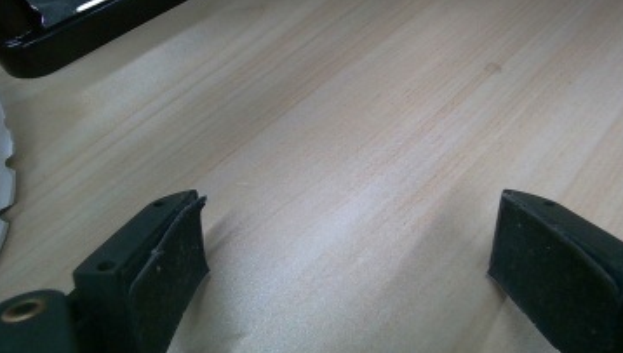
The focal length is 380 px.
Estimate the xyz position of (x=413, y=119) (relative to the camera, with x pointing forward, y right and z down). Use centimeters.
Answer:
(12.9, 3.5, -1.9)

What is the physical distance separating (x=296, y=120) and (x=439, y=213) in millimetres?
55

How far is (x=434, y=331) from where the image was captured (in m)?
0.095

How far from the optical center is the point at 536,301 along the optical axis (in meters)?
0.075

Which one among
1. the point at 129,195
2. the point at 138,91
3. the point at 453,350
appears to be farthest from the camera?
the point at 138,91

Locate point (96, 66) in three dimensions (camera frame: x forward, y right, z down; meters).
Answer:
(0.140, -0.079, -0.040)

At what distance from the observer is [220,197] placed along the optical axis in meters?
0.114

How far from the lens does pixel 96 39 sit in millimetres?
142

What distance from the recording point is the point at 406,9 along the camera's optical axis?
0.158m

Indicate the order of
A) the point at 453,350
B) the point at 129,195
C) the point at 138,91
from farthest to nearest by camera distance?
the point at 138,91 → the point at 129,195 → the point at 453,350

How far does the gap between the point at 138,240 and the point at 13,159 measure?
0.281 feet

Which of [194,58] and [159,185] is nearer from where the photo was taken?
[159,185]

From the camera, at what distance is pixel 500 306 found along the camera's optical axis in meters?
0.098

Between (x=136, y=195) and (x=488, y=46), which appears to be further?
(x=488, y=46)

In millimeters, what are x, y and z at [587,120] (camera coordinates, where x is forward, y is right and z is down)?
(128, 94, -19)

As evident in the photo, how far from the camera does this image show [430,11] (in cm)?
15.7

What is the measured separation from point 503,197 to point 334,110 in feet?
0.215

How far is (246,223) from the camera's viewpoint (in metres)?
0.110

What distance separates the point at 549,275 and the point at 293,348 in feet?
0.195

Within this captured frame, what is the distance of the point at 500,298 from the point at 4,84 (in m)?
0.177

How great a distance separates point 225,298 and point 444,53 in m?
0.117

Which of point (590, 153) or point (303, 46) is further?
point (303, 46)

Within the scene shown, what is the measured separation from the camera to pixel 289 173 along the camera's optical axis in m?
0.118
